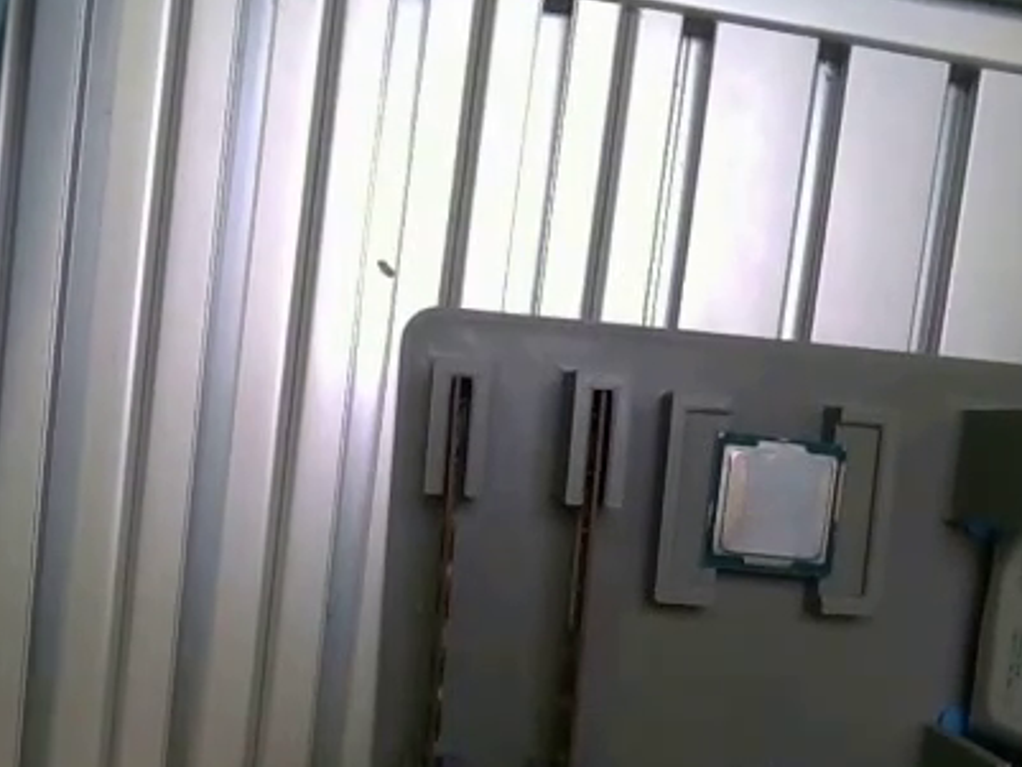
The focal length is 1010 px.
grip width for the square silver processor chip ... 34 mm
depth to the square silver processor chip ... 273 mm
